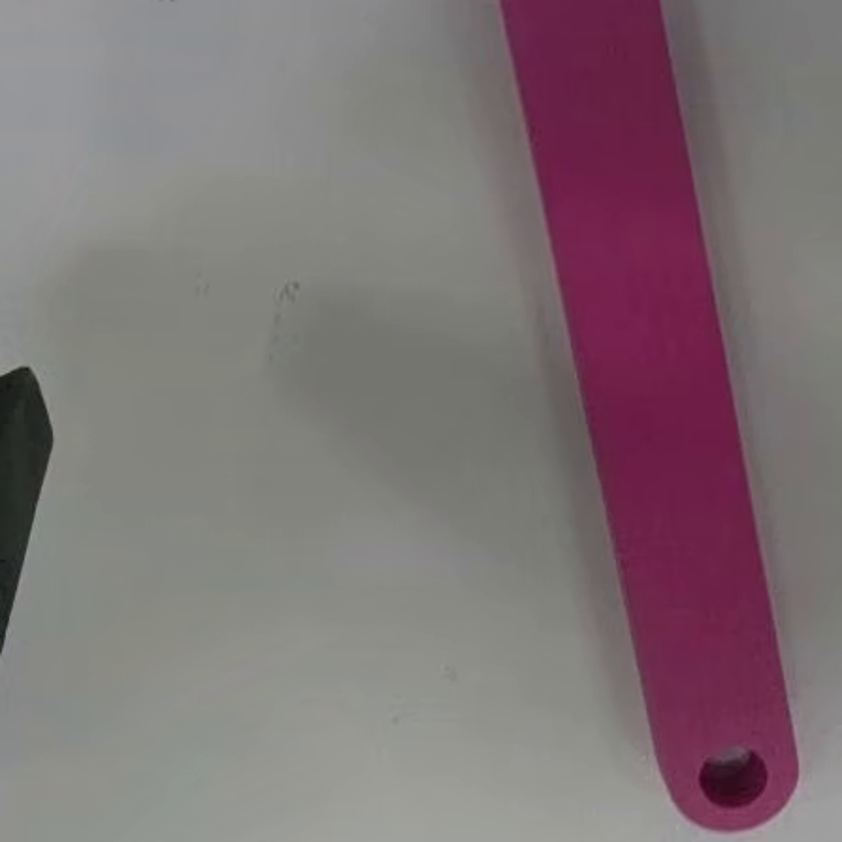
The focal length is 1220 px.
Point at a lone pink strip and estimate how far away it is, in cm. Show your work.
Location: (637, 338)
Edges: (570, 334), (716, 306)
Size in pixels = sqrt((716 - 570)^2 + (334 - 306)^2) = 149 px
Physical size ≈ 1.8 cm
Depth = focal length * physical size / size in pixels = 1220 * 1.8 / 149 = 14.7 cm
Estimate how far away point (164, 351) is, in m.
0.155
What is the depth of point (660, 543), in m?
0.156
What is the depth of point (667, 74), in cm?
14.2
